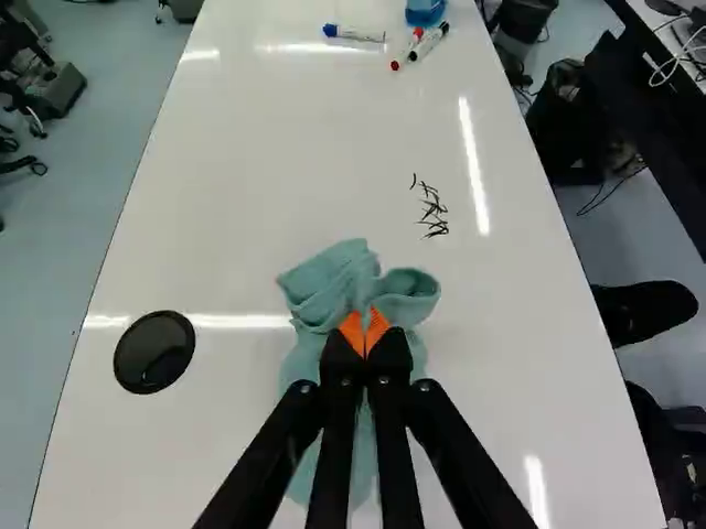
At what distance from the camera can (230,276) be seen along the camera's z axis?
32.0 centimetres

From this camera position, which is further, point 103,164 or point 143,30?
point 143,30

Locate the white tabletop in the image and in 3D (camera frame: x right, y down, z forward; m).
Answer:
[266, 155], at (-0.146, -0.179, 0.391)

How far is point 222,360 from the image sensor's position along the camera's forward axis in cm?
28.3

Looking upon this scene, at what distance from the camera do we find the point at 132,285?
0.316m

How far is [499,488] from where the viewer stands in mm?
83

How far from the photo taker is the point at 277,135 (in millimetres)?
407

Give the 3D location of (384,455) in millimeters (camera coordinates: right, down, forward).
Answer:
(7, 65, 94)

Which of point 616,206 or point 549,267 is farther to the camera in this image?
point 616,206

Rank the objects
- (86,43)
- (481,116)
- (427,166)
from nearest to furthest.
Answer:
(427,166) → (481,116) → (86,43)

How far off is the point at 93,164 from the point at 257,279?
5.998 ft

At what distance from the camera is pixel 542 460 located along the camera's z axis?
247 millimetres

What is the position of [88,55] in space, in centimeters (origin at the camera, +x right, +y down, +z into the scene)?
(-200.7, -160.9, 179.4)

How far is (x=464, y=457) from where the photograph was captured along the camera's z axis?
0.093m

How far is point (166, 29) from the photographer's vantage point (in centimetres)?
187.6

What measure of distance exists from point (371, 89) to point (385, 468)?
1.715ft

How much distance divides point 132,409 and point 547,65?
2559mm

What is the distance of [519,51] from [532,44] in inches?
3.13
